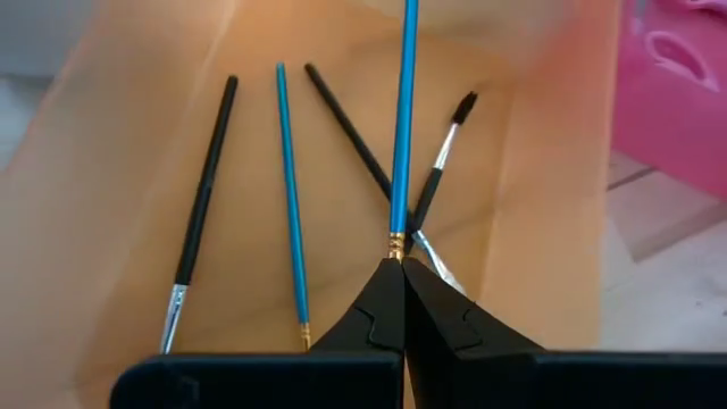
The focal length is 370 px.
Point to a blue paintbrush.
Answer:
(402, 125)

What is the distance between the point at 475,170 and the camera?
205 mm

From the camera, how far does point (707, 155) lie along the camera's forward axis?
231mm

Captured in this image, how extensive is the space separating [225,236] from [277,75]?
89mm

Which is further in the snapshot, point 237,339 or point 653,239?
point 653,239

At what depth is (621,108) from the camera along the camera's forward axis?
0.226m

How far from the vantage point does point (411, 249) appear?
0.188m

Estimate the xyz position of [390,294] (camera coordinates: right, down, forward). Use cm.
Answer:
(0.5, 1.9, 7.9)

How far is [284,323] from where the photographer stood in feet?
0.555

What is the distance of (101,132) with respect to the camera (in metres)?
0.153

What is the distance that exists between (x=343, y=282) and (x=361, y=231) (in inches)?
1.05

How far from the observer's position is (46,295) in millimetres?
139

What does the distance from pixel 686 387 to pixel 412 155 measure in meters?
0.171

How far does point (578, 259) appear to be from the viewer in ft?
0.670

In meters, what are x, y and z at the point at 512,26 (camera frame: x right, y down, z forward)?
(0.083, -0.103, 0.206)

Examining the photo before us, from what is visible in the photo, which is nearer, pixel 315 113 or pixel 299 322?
pixel 299 322

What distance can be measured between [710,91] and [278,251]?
0.287 m

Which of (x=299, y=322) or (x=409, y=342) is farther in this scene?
(x=299, y=322)
